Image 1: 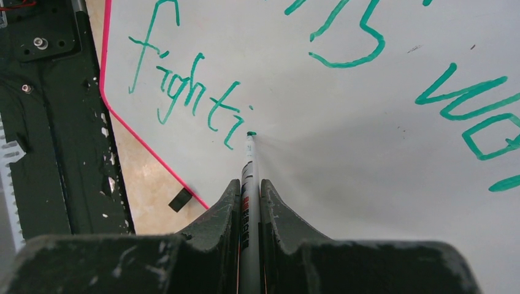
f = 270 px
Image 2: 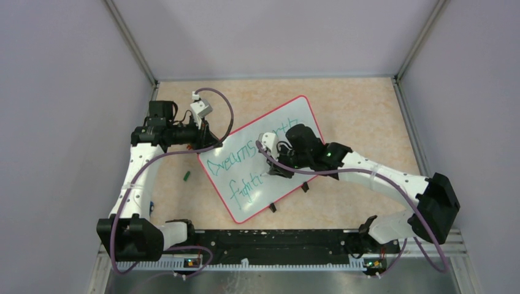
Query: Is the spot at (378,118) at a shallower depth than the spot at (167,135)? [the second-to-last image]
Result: yes
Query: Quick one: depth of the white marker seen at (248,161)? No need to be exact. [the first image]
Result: 16 cm
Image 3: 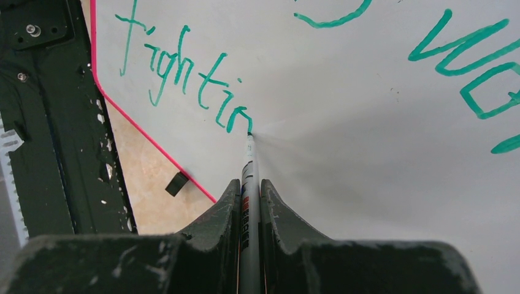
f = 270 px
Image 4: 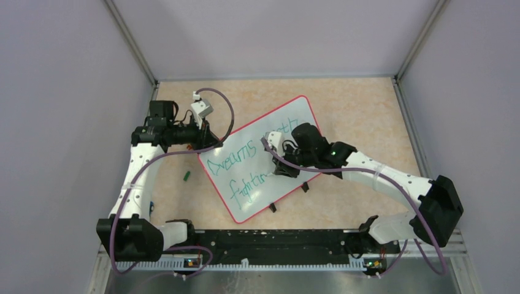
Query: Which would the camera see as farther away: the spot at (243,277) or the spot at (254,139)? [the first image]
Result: the spot at (254,139)
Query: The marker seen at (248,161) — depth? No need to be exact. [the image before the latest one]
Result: 16 cm
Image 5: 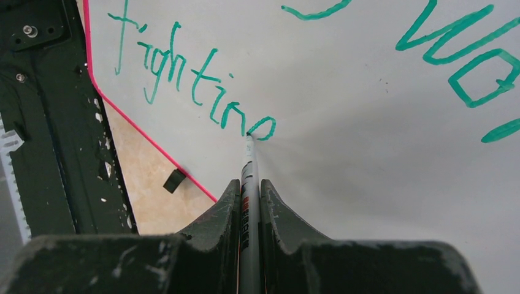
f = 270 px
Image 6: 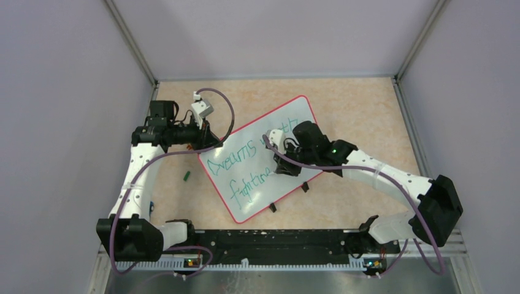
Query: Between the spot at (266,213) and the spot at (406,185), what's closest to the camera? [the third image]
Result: the spot at (266,213)
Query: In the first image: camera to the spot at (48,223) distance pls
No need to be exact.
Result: 29 cm
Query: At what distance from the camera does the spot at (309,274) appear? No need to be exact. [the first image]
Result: 3 cm
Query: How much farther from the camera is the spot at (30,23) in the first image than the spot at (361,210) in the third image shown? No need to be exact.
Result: 13 cm
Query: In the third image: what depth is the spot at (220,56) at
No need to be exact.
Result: 17 cm
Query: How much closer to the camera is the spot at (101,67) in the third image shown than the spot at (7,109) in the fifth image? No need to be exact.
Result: 5 cm
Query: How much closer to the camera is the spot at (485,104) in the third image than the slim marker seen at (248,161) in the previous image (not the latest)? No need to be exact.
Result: 5 cm
